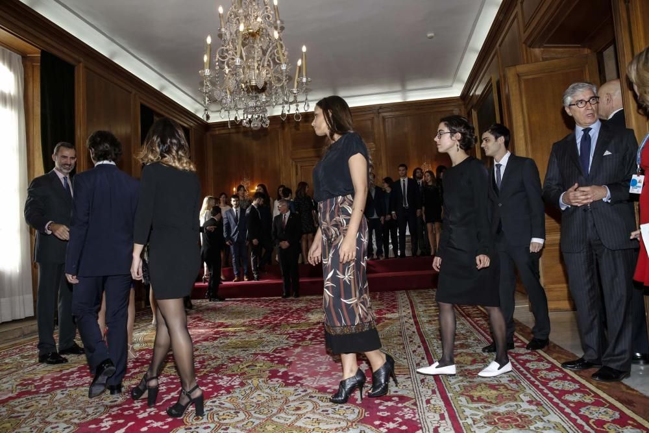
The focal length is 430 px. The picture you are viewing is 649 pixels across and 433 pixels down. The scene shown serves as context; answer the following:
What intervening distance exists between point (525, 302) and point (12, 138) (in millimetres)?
6425

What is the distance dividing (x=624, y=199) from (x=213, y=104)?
945cm

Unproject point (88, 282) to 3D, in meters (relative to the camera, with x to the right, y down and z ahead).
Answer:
(-1.33, 0.37, 2.44)

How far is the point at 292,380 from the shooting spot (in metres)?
2.59

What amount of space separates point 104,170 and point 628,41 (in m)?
3.14

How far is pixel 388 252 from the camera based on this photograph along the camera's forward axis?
8.61 m

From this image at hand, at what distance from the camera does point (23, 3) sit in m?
4.96

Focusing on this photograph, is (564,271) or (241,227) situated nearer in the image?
(564,271)

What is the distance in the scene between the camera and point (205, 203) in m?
7.12

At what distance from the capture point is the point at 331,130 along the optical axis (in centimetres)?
214

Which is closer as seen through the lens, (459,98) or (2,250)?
(2,250)

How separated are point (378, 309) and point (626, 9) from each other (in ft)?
12.0

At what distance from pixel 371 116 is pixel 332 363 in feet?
27.4

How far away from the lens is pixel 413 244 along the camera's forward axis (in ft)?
27.0

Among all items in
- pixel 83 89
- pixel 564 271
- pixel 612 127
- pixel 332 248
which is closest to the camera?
pixel 332 248

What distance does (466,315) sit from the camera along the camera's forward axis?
429 centimetres

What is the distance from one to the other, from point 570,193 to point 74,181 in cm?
282

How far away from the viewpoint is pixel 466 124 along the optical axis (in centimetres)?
241

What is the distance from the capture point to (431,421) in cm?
187

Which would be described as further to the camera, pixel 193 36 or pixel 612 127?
pixel 193 36

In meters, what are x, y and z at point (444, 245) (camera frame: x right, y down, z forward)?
(0.68, 0.17, 2.45)

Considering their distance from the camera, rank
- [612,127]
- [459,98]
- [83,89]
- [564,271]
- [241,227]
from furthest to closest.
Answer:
[459,98] > [241,227] > [83,89] > [564,271] > [612,127]

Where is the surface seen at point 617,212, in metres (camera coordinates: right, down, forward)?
(1.60, -0.02, 2.36)
